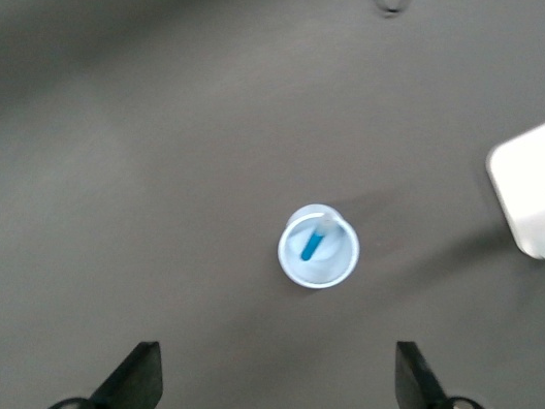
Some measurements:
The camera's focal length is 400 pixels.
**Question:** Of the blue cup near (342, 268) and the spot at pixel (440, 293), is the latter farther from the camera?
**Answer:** yep

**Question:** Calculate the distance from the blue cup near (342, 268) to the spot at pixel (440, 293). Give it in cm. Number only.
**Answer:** 18

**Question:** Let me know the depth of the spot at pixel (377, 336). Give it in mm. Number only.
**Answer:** 574

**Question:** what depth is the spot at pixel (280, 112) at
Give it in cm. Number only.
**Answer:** 53

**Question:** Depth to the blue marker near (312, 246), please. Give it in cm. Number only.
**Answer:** 53

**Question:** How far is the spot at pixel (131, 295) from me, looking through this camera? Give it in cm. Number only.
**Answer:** 58

